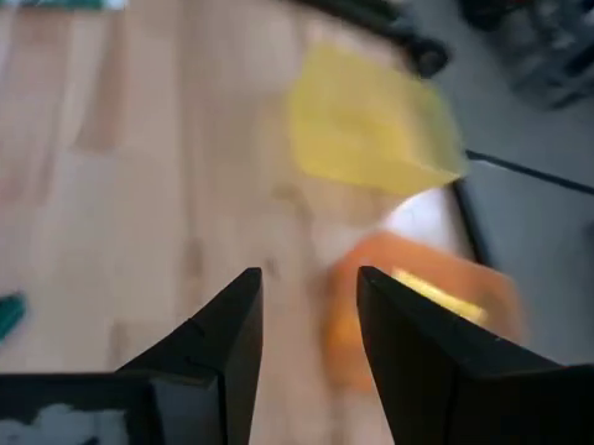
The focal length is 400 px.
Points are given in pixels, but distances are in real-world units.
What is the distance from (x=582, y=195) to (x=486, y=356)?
3.370m

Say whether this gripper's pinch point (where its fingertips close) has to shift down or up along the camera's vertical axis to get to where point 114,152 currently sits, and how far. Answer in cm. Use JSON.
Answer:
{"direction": "up", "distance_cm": 7.3}

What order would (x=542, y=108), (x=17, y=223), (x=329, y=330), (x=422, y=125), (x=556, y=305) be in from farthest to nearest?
(x=542, y=108), (x=556, y=305), (x=422, y=125), (x=329, y=330), (x=17, y=223)

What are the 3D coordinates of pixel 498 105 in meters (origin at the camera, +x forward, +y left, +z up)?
(2.776, -1.369, 0.798)

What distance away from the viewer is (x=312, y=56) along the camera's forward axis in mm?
401

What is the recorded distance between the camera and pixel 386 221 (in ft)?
1.455

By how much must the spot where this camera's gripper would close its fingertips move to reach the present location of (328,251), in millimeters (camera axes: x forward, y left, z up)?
(274, -24, -10)

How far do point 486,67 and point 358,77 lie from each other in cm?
299.3

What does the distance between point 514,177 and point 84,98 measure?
8.544 feet

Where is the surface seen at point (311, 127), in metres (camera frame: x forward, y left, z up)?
(0.384, -0.013, 0.090)

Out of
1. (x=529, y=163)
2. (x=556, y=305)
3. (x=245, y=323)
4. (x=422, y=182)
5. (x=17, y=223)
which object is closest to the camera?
(x=245, y=323)

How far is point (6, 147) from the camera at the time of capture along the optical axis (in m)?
0.271

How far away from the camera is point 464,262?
0.374m

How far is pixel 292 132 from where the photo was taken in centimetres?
42.5

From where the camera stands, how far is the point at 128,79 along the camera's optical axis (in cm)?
34.7

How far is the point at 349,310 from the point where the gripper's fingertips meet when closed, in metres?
0.220

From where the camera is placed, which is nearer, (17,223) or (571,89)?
(17,223)

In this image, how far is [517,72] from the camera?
320.0 centimetres

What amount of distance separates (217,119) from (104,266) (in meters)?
0.177

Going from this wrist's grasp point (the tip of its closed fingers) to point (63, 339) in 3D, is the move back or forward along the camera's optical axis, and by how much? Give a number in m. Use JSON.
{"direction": "forward", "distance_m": 0.134}

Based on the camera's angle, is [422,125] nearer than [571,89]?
Yes

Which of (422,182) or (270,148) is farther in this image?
(422,182)

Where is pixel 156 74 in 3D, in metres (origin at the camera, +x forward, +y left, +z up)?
(0.365, 0.130, 0.137)

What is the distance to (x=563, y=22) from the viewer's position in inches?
114.85

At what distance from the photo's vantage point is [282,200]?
1.247 feet

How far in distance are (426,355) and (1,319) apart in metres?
0.242

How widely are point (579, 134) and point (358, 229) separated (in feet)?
12.099
